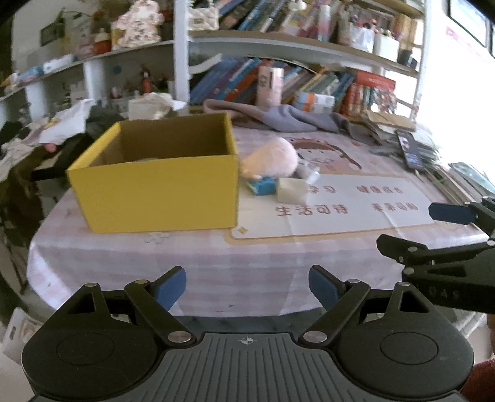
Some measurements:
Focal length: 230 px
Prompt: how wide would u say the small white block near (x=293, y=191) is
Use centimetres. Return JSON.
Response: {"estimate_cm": 6}

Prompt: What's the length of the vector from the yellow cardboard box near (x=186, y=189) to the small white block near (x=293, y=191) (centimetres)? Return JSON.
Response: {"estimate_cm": 18}

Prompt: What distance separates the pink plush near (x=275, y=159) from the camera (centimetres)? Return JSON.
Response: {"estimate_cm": 40}

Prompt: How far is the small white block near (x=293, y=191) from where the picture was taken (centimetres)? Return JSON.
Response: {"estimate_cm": 39}

